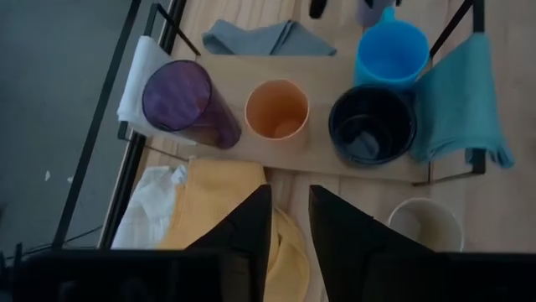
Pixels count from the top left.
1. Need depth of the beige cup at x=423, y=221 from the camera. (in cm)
Looks like 38.8 centimeters.
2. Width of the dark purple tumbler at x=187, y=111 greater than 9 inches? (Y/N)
N
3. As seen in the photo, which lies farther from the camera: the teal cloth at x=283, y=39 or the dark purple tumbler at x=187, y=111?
The teal cloth is farther.
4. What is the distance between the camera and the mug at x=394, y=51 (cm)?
Roughly 38.5 centimeters from the viewpoint.
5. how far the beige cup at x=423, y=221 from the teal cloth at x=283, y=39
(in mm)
Looks like 392 millimeters.
